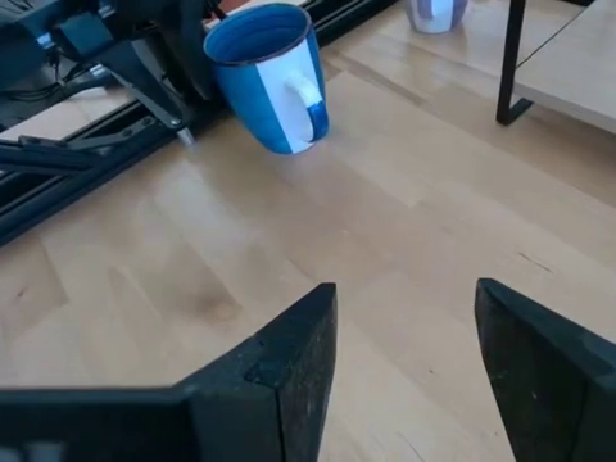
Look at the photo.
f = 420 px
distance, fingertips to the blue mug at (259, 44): 306 mm
